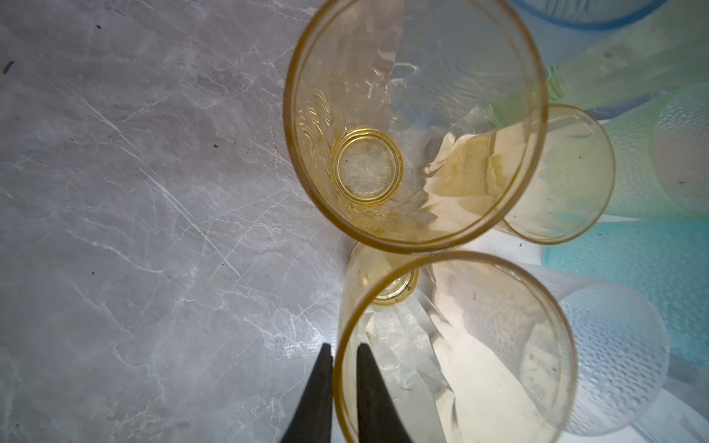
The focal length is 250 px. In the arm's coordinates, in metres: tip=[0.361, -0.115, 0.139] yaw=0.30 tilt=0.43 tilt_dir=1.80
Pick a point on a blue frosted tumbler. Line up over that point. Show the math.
Blue frosted tumbler: at (636, 254)
Going straight down, the gripper lands at: (343, 360)
Error right in the image ≈ 0.179 m
Error up in the image ≈ 0.027 m
Image right, in the arm's axes = (cos(yaw), sin(yaw)) = (cos(0.30), sin(0.30)) = (0.955, 0.296)
Image up, in the arm's axes = (-sin(yaw), cos(yaw)) = (-0.296, 0.955)
Move = error right × image right + error up × image up = 0.179 × (0.955, 0.296) + 0.027 × (-0.296, 0.955) = (0.163, 0.079) m
Target = tip + move = (0.361, -0.115) + (0.163, 0.079) = (0.524, -0.036) m
Distance to move = √(0.163² + 0.079²) = 0.181 m
Lined up before the move (within 0.02 m)? 0.181 ≥ 0.02, so no
